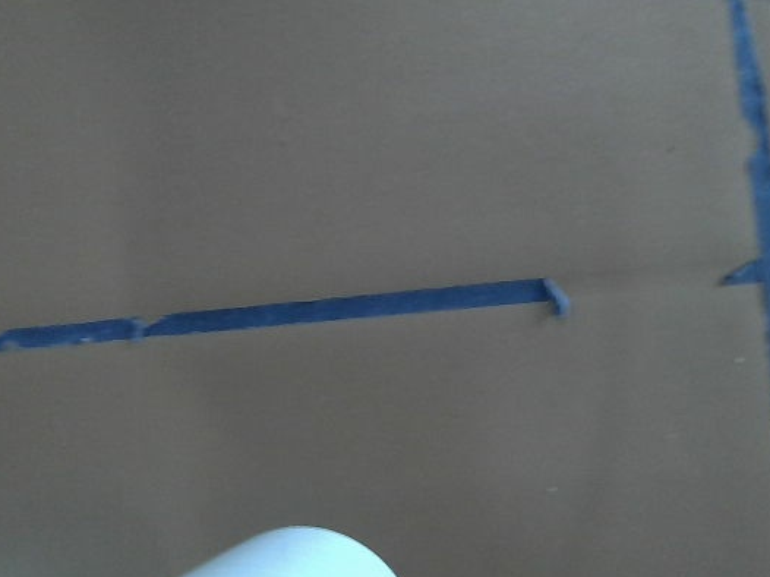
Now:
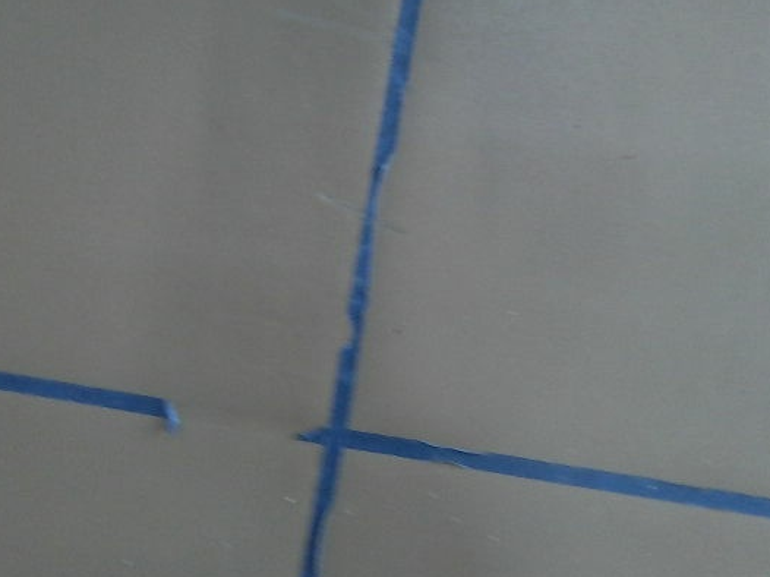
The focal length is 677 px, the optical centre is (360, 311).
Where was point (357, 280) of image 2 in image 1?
[744, 73]
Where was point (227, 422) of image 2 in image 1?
[629, 286]
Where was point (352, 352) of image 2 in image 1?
[765, 160]
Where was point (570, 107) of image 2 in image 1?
out of view
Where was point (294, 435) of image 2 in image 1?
[720, 280]
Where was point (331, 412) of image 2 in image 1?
[760, 239]
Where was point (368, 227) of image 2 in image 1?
[740, 10]
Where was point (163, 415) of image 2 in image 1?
[547, 298]
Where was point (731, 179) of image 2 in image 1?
out of view
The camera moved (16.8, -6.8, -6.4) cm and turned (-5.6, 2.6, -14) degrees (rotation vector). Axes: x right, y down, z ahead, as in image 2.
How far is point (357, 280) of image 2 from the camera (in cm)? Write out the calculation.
In image 1: (744, 73)
Lens distortion: small
Without the rotation = (744, 73) rotated by (5.6, -2.6, 14) degrees = (770, 103)
Shift in x = 770 - 357 = 413 px
Pixels from centre = 770 - 360 = 410 px
Depth = (focal length * move right - pixels from centre * move ahead) / shift = (677 * 16.8 - 410 * (-6.4)) / 413 = (11373.6 - (-2624)) / 413 = 13997.6 / 413 = 33.9 cm
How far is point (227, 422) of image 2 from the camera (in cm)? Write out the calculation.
In image 1: (629, 286)
Lens distortion: small
Without the rotation = (629, 286) rotated by (5.6, -2.6, 14) degrees = (601, 282)
Shift in x = 601 - 227 = 374 px
Pixels from centre = 601 - 360 = 241 px
Depth = (focal length * move right - pixels from centre * move ahead) / shift = (677 * 16.8 - 241 * (-6.4)) / 374 = (11373.6 - (-1542.4)) / 374 = 12916 / 374 = 34.5 cm
